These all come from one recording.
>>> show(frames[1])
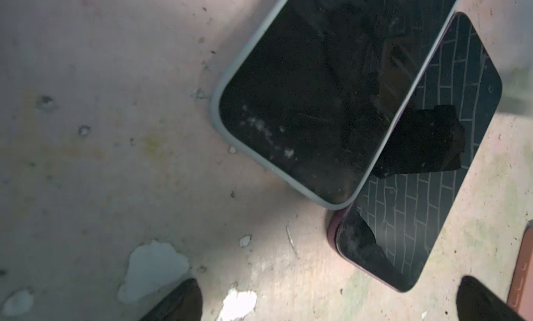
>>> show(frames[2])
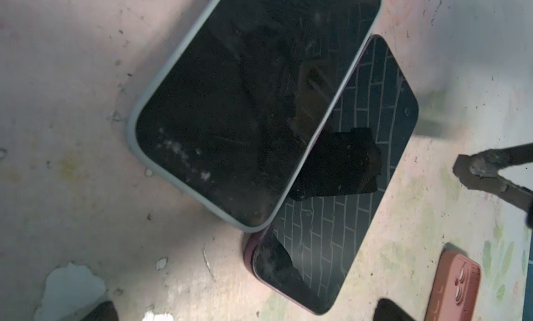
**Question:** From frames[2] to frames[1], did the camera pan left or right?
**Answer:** left

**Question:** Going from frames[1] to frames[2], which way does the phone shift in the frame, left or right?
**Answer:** left

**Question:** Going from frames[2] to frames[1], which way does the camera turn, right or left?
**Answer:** left

